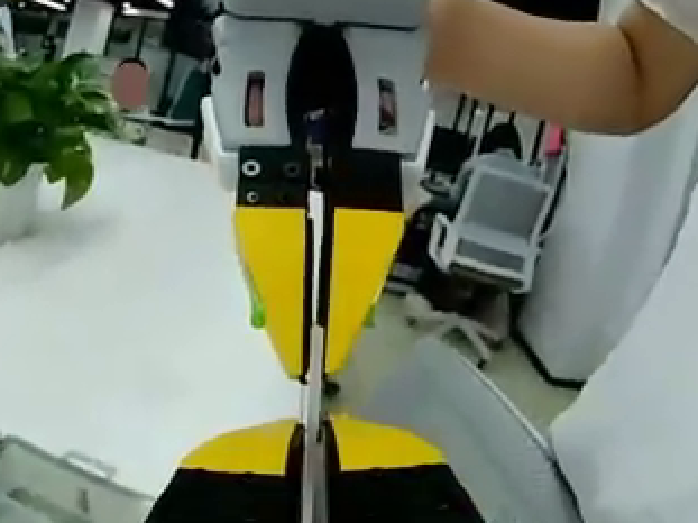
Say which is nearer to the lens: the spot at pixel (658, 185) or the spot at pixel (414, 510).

The spot at pixel (414, 510)

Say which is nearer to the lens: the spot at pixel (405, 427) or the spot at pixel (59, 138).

The spot at pixel (405, 427)

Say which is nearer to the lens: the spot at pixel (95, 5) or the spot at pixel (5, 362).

The spot at pixel (5, 362)

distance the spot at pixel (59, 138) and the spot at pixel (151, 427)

0.430 meters

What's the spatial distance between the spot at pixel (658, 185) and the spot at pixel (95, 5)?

5.560 meters

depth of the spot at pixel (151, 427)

0.362 meters

